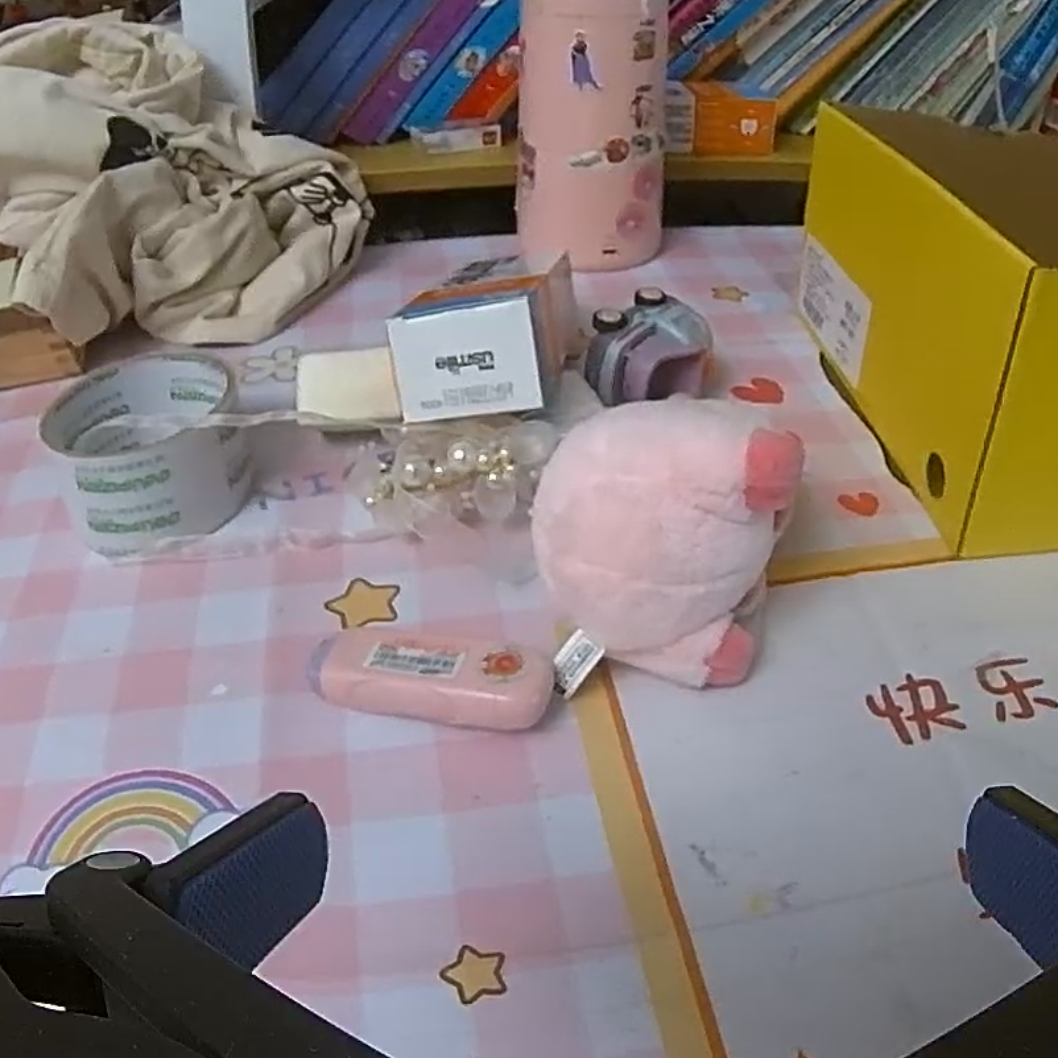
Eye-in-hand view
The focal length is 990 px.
### Which horizontal direction in the frame leads the pink eraser case at pixel (437, 677) to the tape roll at pixel (153, 457)?
A) left B) right
A)

### Would a person carrying the tape roll at pixel (153, 457) over to the small white carton at pixel (476, 358) have to move it toward the right or the left side of the photo?
A) right B) left
A)

### What is the camera-frame offset (left/right, up/down, forward/back) of the beige cloth at pixel (147, 206) relative to the pink cylinder tin at pixel (589, 127)?
A) left by 229 mm, down by 50 mm, back by 56 mm B) left by 229 mm, up by 50 mm, back by 56 mm C) right by 229 mm, up by 50 mm, back by 56 mm D) right by 229 mm, down by 50 mm, back by 56 mm
A)

